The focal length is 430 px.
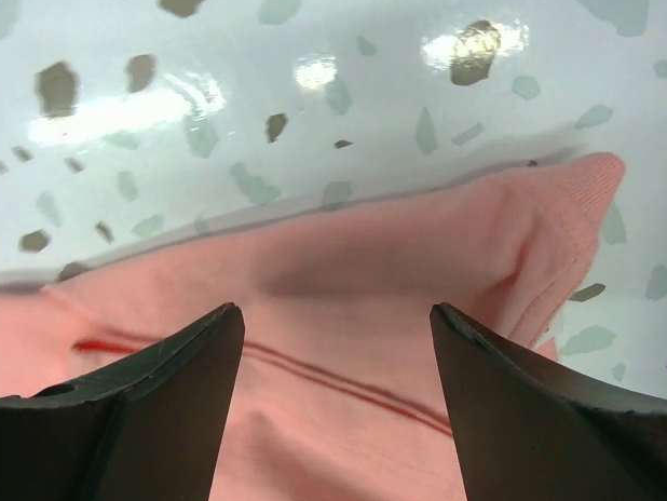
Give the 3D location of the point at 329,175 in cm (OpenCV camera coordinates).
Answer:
(-0.1, -2.6, 15.0)

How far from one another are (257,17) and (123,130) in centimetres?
6.1

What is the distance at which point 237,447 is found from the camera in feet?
0.628

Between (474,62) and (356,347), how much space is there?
4.31 inches

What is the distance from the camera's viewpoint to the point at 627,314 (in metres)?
0.159

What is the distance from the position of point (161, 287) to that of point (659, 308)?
0.191 m

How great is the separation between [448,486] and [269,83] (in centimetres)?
17.8

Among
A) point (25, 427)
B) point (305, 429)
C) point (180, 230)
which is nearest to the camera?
point (25, 427)

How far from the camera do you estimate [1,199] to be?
0.165m

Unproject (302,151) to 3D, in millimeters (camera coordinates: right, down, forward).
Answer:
(-11, -34, 148)

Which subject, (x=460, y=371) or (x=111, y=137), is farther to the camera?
(x=111, y=137)

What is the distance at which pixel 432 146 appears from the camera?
143 mm

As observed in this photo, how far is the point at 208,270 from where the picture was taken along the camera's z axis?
0.536 ft

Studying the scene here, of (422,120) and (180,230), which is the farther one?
(180,230)

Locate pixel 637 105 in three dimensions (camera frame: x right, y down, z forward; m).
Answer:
(0.096, -0.046, 0.132)

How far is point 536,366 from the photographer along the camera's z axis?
87 millimetres

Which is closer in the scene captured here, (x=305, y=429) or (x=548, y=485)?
(x=548, y=485)

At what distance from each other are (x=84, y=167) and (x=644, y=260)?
0.207m

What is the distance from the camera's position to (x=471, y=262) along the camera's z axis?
5.98 inches

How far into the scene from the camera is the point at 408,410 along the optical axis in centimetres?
17.5

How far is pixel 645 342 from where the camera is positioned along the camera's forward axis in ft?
0.533

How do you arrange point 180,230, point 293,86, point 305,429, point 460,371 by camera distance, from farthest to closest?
point 305,429 → point 180,230 → point 293,86 → point 460,371
